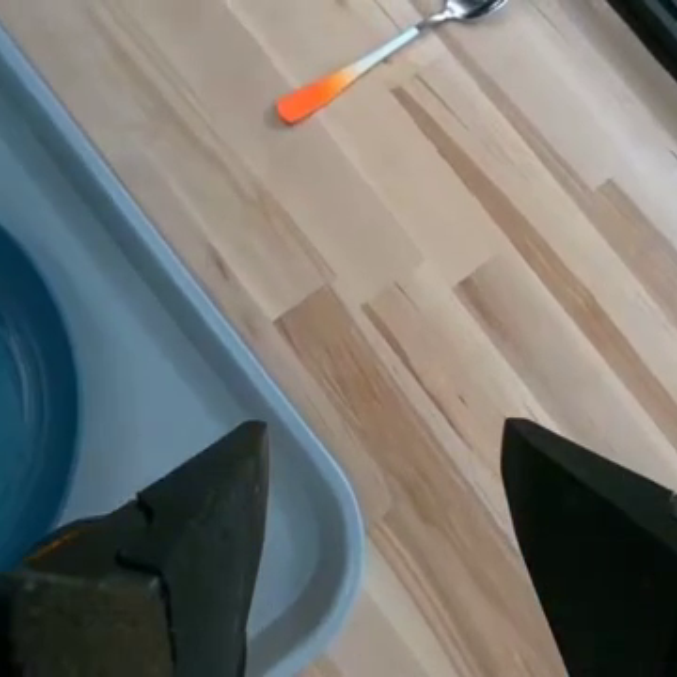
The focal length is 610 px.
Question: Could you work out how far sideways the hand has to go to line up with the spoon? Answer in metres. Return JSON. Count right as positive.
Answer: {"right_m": -0.023}

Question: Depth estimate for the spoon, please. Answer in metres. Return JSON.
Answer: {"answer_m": 0.354}

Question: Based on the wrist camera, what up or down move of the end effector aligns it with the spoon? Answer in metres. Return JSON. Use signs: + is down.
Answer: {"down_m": -0.065}

